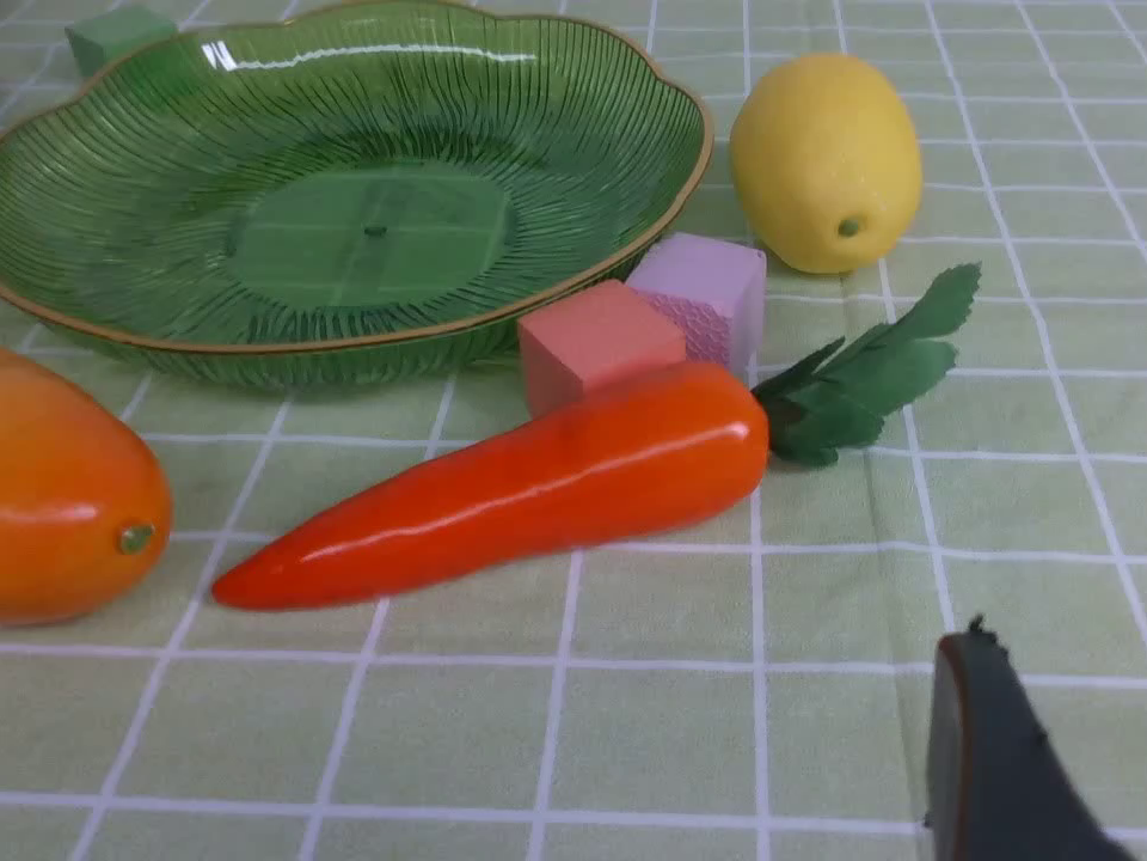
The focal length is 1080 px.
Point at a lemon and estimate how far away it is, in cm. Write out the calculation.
Location: (825, 159)
Edges: (801, 57), (850, 270)
Apparent size = √((850 − 801)² + (270 − 57)²) = 219 px
Physical size ≈ 7.6 cm
Distance from the camera = focal length × physical size ÷ apparent size = 1080 × 7.6 ÷ 219 = 37.5 cm
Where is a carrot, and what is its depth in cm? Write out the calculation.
Location: (644, 458)
Edges: (218, 602), (955, 351)
Apparent size = √((955 − 218)² + (602 − 351)²) = 779 px
Physical size ≈ 19.4 cm
Distance from the camera = focal length × physical size ÷ apparent size = 1080 × 19.4 ÷ 779 = 26.9 cm
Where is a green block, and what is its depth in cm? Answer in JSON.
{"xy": [103, 40], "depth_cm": 46.7}
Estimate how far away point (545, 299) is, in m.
0.313
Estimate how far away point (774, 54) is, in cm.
52.6
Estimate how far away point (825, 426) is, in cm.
28.0
